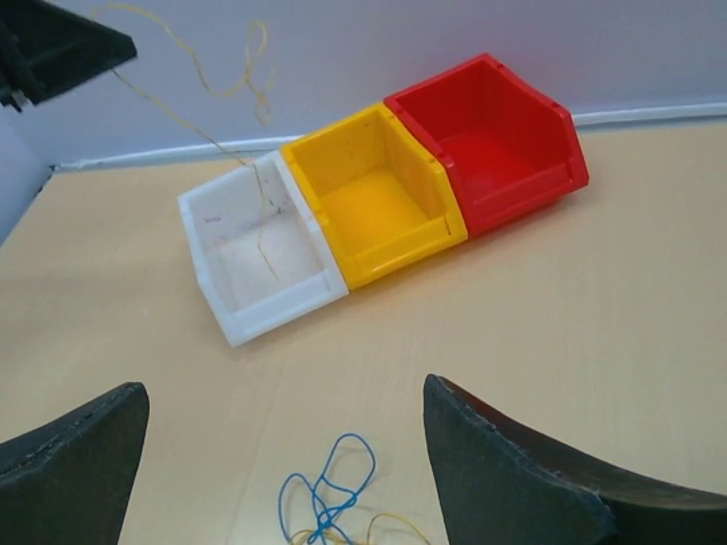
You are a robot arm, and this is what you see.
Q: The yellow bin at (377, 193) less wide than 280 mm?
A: Yes
